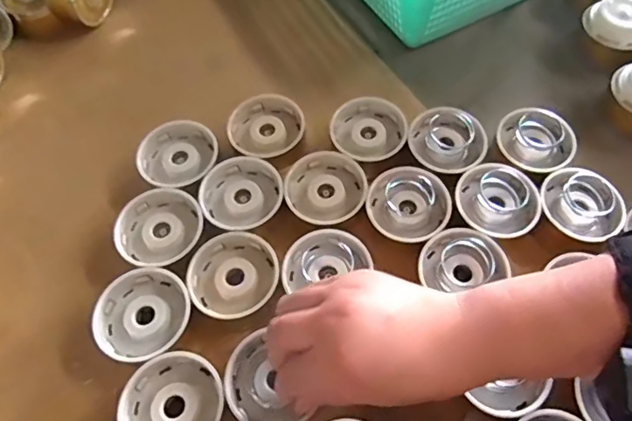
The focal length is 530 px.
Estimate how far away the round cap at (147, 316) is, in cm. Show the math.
Edge pixels: (91, 316), (190, 316)
Actual span ≈ 7.2 cm
Span in pixels = 190 - 91 = 99 px
Distance from the camera = focal length × actual span / span in pixels = 530 × 7.2 / 99 = 38.5 cm
